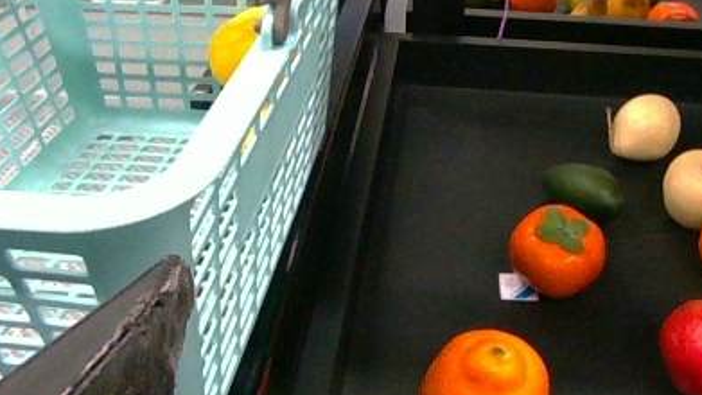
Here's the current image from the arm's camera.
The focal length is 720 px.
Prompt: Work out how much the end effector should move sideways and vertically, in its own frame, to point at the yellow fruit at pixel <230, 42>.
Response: left: 5.3 in; down: 4.9 in

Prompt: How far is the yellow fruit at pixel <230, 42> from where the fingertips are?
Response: 17.0 in

